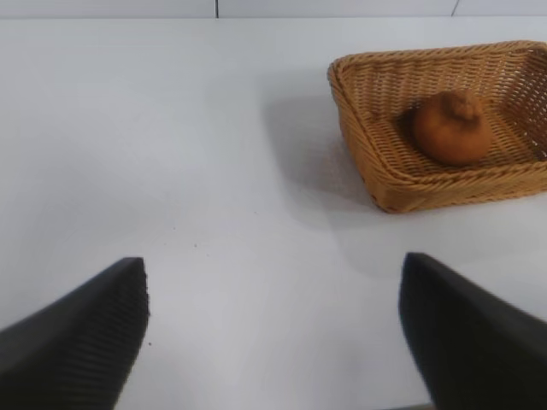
The distance from the camera to the point at column 249, row 26 is 0.671 metres.
The point at column 473, row 217 is at a depth of 0.469 metres.
From the point at column 249, row 26 to the point at column 370, row 49 it is 0.186 metres.
Measured from the camera, the closer of the point at column 381, row 397 and the point at column 469, row 193 is the point at column 381, row 397.
Of the point at column 420, row 184 and the point at column 471, row 141, the camera is closer to the point at column 420, row 184.
